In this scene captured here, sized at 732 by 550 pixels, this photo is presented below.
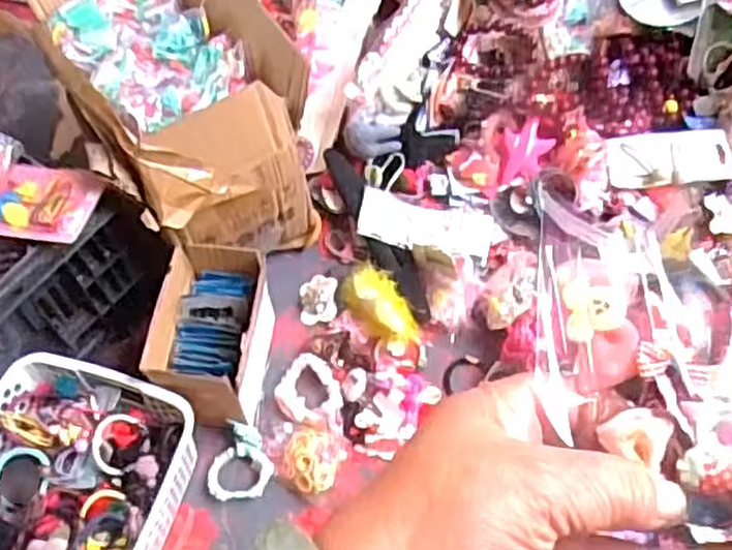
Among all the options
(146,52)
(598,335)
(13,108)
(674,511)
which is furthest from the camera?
(13,108)

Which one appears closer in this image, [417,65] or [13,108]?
[417,65]

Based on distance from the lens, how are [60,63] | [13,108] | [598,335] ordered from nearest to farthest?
[598,335]
[60,63]
[13,108]

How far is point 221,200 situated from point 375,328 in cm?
21.7

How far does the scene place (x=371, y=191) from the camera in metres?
0.891

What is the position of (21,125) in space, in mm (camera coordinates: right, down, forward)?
(-488, -212, 1090)

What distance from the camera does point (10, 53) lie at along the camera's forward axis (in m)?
1.099

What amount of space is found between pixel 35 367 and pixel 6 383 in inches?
1.13

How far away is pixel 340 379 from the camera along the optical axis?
0.808 meters

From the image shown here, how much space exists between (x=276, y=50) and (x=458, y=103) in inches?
11.42

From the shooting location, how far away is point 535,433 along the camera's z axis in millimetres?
259

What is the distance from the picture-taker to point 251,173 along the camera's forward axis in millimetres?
726

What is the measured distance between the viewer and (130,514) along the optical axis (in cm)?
66.8

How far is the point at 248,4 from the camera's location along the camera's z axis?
753 millimetres

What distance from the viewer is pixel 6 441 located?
0.730 meters

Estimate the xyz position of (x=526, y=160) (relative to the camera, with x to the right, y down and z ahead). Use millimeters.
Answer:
(186, -132, 891)

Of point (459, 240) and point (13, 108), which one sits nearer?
point (459, 240)

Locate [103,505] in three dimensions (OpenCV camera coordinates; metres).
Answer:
(-0.232, 0.204, 0.681)

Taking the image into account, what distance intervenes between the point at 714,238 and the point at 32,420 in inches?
29.08

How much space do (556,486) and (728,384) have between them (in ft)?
0.256

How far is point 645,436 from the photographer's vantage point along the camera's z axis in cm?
24.9

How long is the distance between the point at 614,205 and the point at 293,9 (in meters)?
0.533

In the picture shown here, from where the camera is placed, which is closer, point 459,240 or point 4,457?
point 4,457
